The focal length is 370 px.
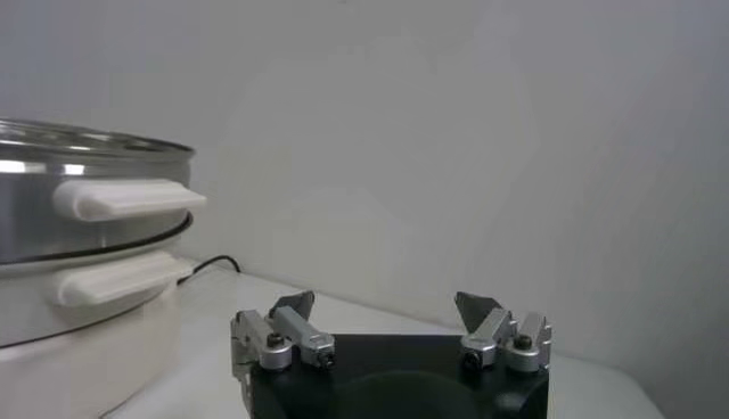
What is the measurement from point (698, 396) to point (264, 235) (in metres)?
0.667

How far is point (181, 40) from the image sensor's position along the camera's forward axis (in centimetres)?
65.2

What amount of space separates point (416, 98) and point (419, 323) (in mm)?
338

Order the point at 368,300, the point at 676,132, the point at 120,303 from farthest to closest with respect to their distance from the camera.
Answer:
the point at 368,300 > the point at 676,132 > the point at 120,303

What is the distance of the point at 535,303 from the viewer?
0.534m

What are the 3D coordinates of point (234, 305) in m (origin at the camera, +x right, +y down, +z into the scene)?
(-0.195, 0.137, 0.538)

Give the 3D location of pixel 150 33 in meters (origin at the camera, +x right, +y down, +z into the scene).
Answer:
(-0.394, -0.321, 0.669)

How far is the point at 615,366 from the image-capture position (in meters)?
0.517

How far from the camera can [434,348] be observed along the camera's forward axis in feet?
0.522

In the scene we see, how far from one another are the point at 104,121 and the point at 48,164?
1.972 ft

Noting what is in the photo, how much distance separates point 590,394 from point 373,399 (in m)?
0.453

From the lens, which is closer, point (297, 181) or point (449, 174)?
point (449, 174)

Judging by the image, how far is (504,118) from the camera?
51.4 centimetres

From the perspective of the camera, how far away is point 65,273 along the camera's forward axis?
0.790ft

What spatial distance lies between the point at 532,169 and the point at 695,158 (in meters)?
0.187

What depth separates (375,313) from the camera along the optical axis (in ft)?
1.913

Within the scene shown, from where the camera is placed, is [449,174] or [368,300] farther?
[368,300]

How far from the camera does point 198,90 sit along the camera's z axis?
0.651 metres

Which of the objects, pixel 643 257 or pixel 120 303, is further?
pixel 643 257

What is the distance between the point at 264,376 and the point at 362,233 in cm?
45.8

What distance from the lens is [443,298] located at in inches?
22.48

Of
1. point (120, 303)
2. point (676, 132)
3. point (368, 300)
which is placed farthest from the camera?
point (368, 300)

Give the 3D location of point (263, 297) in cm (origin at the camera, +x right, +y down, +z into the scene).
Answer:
(-16.3, 13.4, 57.8)
